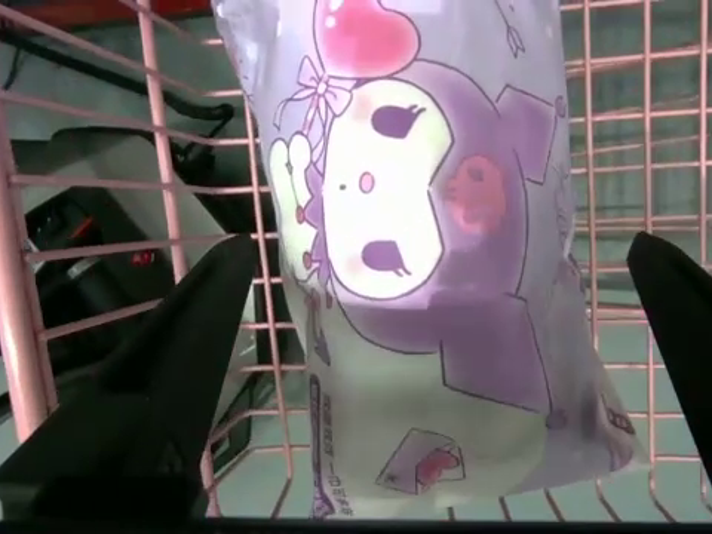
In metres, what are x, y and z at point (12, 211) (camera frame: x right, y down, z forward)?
(-0.085, -0.014, 0.130)

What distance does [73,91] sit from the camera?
95.7cm

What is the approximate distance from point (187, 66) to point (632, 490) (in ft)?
3.424

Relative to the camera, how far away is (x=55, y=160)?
722 millimetres

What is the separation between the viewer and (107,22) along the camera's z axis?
0.892m

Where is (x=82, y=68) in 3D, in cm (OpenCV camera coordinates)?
(-49.5, -36.0, 93.1)

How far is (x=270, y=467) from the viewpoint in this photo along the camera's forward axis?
875 millimetres

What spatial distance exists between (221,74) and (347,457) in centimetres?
87.9

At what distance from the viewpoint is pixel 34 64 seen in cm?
96.7

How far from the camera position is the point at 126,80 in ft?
3.044

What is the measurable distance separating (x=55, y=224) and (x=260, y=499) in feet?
1.860

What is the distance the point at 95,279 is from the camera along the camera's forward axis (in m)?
0.749

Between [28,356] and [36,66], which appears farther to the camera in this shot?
[36,66]

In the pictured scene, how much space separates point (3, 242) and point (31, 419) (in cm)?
4.5

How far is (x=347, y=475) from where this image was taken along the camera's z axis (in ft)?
0.400

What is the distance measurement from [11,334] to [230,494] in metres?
0.888

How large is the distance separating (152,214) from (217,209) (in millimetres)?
85

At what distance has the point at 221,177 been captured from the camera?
79.1 cm

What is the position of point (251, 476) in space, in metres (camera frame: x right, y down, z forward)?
(-0.185, 0.375, 0.888)

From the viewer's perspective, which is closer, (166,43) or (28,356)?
(28,356)
